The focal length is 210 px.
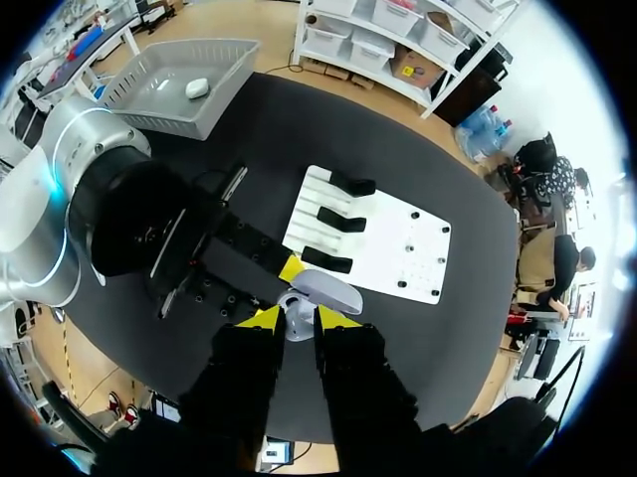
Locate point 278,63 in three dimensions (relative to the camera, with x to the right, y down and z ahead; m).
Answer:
(-0.226, -1.360, 1.277)

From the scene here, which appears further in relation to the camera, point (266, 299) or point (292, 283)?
point (266, 299)

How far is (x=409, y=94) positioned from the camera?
121.6 cm

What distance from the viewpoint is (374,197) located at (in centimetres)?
32.9

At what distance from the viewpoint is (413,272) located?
318 mm

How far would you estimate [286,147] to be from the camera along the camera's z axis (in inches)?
13.02

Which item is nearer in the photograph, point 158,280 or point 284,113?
point 158,280

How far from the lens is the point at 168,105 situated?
1.040 ft

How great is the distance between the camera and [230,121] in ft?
1.069

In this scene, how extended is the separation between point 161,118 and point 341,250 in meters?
0.356

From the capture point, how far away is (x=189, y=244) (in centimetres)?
12.6

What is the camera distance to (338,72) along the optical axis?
1262 mm

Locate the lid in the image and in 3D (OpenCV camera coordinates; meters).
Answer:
[324,288], at (0.011, 0.034, 0.121)

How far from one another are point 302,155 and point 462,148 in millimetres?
1803

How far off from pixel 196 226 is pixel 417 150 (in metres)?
0.425

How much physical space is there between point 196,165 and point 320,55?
1.496m

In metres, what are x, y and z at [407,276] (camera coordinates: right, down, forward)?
(0.168, 0.074, 0.316)

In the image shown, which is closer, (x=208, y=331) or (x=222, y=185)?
(x=222, y=185)
